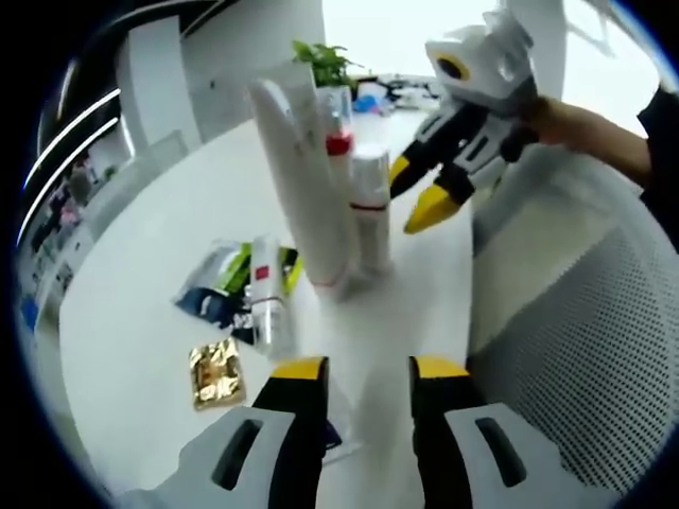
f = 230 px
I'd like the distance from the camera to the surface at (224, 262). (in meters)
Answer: Approx. 0.244 m
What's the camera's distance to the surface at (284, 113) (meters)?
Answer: Approx. 0.082 m
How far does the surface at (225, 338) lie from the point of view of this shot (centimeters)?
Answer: Approx. 17.9 cm
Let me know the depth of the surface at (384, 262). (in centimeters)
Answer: Approx. 21.2 cm
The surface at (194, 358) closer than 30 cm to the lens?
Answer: Yes
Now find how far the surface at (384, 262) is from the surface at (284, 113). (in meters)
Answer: Approx. 0.158 m
